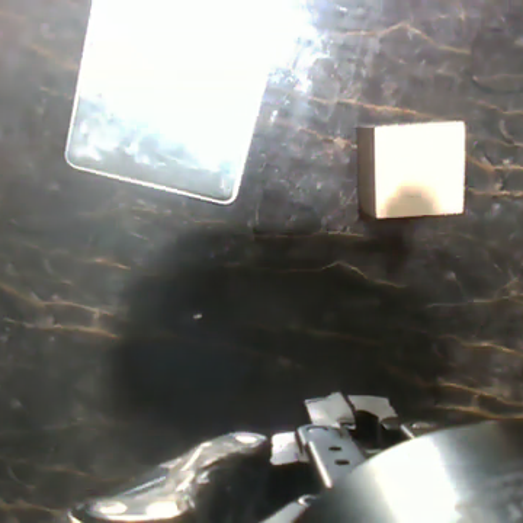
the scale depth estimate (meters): 0.393
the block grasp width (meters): 0.061
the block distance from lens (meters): 0.362
